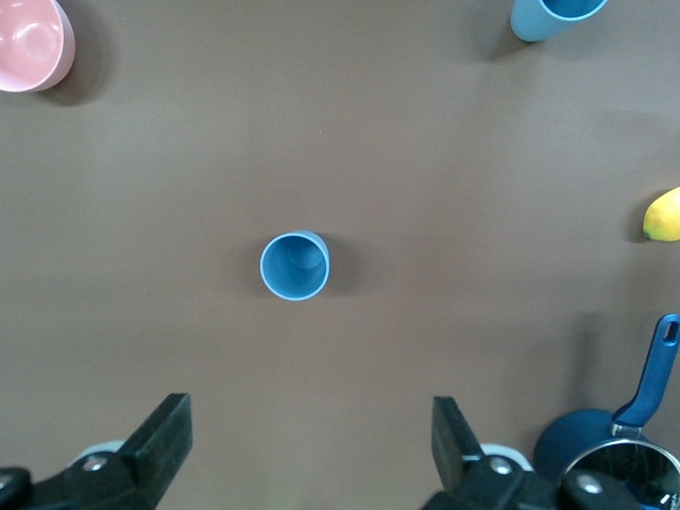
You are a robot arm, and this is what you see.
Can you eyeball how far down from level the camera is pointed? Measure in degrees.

approximately 79 degrees

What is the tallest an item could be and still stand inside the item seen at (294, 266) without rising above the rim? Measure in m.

approximately 0.099 m

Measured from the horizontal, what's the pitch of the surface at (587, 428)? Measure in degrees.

approximately 84 degrees

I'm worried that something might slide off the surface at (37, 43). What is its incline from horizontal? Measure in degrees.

approximately 3 degrees

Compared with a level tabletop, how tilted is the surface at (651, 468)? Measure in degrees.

approximately 29 degrees

